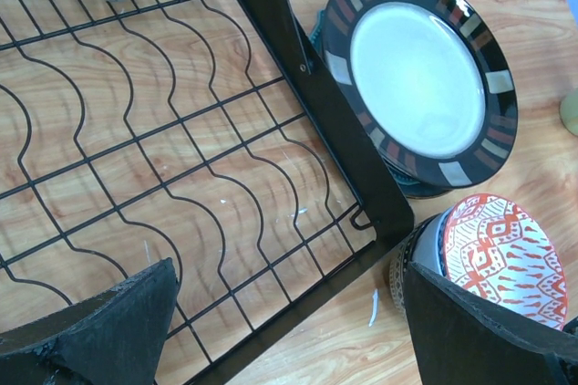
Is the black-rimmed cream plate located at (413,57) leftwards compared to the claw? Nope
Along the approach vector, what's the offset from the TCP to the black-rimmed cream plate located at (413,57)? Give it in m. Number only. 0.283
